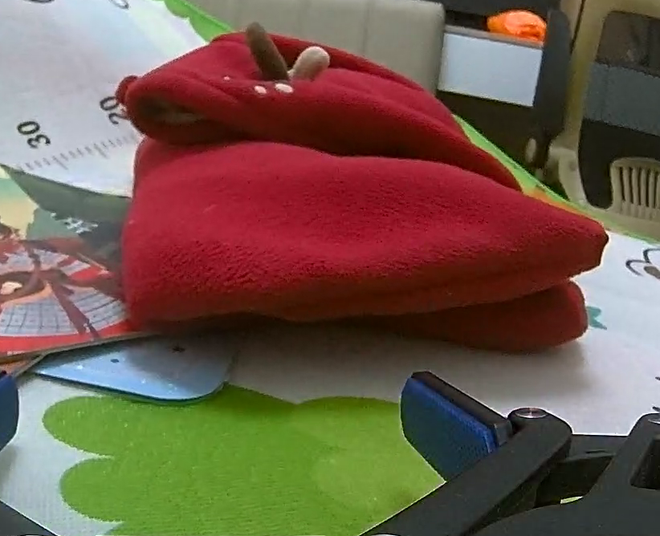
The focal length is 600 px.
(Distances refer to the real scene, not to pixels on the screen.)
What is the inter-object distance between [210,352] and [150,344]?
2.3 centimetres

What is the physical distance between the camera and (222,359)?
0.725 ft

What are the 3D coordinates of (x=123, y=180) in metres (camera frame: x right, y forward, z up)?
(-0.167, 0.467, 0.071)

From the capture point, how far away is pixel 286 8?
1499 mm

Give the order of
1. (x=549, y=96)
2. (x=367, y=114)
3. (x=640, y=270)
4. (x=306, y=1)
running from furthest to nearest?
(x=306, y=1) → (x=549, y=96) → (x=640, y=270) → (x=367, y=114)

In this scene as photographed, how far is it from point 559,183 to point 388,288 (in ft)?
3.485

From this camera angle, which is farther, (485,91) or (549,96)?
(485,91)

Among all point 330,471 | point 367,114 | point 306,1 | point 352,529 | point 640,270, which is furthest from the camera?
point 306,1

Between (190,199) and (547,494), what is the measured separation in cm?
18.5

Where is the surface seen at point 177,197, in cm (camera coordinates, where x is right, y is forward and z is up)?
(-6.3, 24.4, 2.9)

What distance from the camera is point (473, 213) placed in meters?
0.235

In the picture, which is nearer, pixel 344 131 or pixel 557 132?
pixel 344 131

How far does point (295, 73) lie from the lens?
1.134 feet

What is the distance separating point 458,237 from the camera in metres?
0.225

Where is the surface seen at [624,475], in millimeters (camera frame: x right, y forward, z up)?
(46, 80, -31)

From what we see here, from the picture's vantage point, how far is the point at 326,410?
0.203m

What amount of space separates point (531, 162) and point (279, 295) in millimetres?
1087

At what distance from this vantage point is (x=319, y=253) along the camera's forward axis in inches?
8.26

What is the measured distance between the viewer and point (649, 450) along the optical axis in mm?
89

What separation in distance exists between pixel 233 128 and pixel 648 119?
1.191 metres

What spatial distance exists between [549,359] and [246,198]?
15.6cm

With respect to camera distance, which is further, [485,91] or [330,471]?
[485,91]

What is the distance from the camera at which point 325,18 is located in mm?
1486
